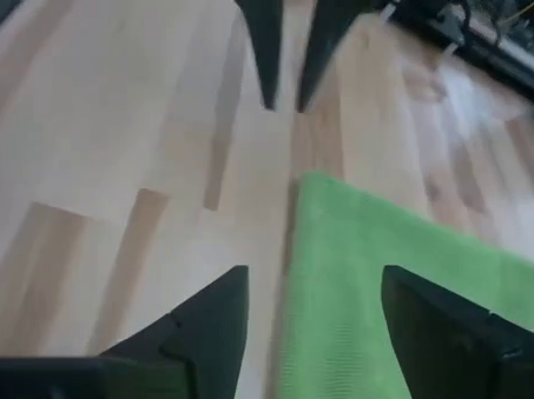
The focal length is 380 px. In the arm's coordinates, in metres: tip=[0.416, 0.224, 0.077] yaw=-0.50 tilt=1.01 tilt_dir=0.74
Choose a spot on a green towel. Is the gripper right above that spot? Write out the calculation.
Green towel: at (342, 386)
Where the gripper would land: (210, 346)
Error right in the image ≈ 0.071 m
Error up in the image ≈ -0.014 m
Image right, in the arm's axes = (cos(yaw), sin(yaw)) = (cos(-0.50), sin(-0.50)) = (0.878, -0.479)
Image up, in the arm's axes = (-sin(yaw), cos(yaw)) = (0.479, 0.878)
Move = error right × image right + error up × image up = 0.071 × (0.878, -0.479) + (-0.014) × (0.479, 0.878) = (0.056, -0.046) m
Target = tip + move = (0.416, 0.224) + (0.056, -0.046) = (0.472, 0.178) m
Length of the move = √(0.056² + (-0.046)²) = 0.072 m
Lined up (within 0.02 m)? 0.072 ≥ 0.02, so no
